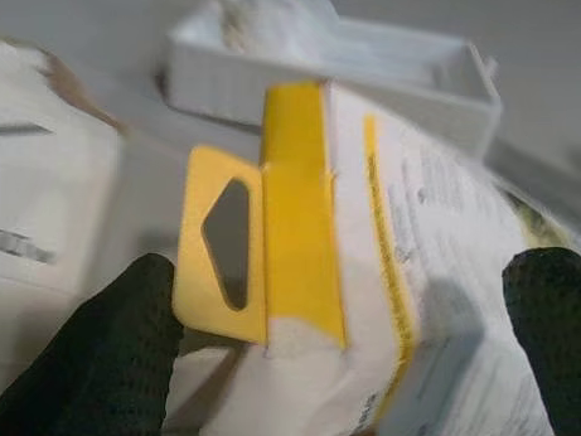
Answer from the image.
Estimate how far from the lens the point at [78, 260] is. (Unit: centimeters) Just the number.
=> 11.9
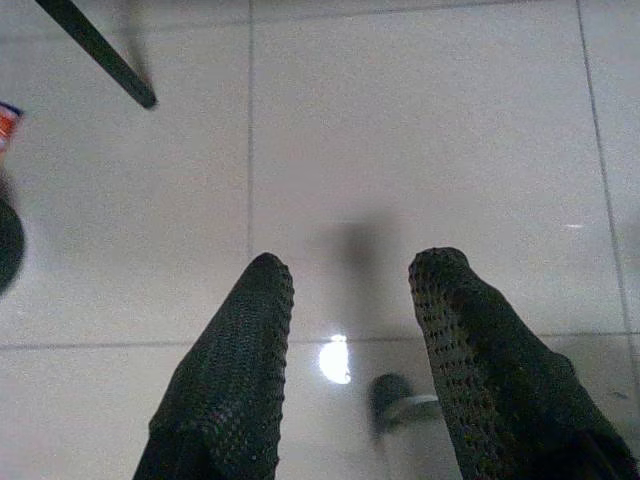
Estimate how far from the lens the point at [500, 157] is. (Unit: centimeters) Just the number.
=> 63.6
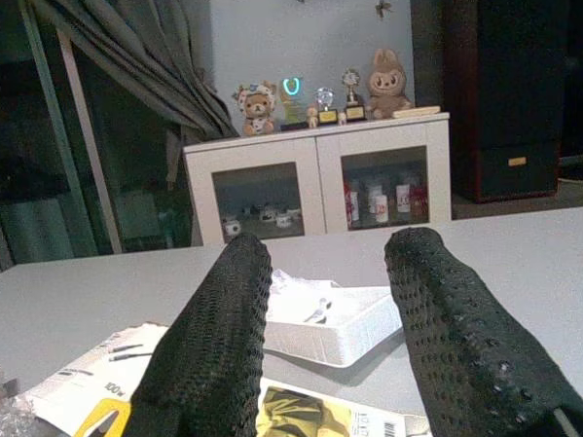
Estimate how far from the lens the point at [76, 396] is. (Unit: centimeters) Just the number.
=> 30.4
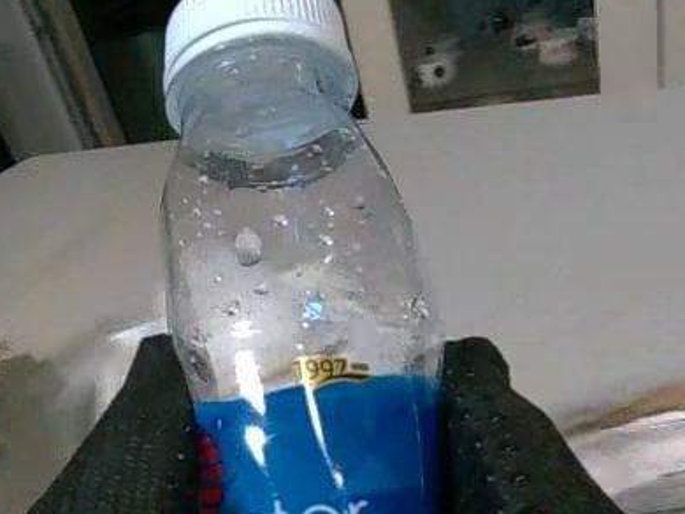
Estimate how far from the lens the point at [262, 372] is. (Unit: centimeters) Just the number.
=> 7.7
